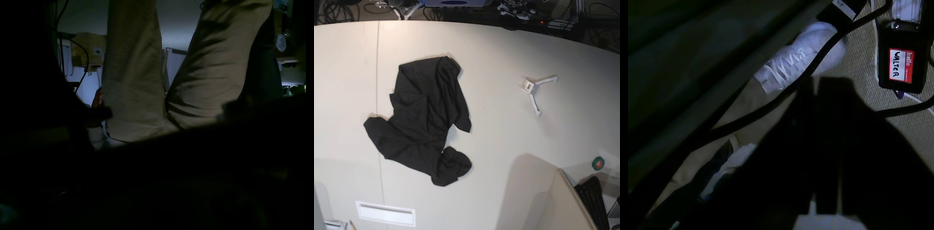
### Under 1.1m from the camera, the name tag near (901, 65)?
yes

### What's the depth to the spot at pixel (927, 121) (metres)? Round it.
0.78

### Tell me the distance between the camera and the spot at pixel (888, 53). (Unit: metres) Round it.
0.63

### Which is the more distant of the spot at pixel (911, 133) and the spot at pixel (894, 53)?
spot at pixel (911, 133)

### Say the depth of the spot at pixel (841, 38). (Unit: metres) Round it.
0.75

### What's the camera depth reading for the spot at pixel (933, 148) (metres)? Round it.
0.82

